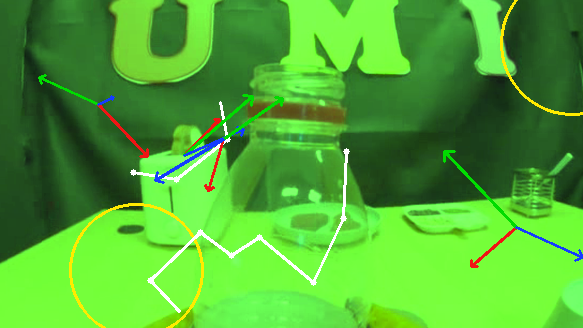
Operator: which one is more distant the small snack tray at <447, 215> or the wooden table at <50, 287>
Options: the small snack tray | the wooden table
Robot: the small snack tray
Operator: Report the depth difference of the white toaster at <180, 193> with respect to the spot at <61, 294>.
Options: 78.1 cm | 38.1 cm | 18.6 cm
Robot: 18.6 cm
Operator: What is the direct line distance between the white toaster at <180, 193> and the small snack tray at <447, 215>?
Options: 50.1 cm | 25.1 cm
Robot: 50.1 cm
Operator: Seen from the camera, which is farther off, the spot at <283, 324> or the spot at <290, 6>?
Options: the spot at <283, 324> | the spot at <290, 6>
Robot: the spot at <290, 6>
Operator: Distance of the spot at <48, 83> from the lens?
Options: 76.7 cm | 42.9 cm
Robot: 76.7 cm
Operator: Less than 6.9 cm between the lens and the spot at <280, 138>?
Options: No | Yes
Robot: No
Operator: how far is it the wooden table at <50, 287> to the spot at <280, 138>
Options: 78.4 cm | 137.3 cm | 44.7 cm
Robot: 44.7 cm
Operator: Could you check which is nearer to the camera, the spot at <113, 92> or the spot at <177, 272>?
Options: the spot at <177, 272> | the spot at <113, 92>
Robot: the spot at <177, 272>
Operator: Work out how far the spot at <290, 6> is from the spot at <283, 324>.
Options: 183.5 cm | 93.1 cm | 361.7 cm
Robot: 93.1 cm
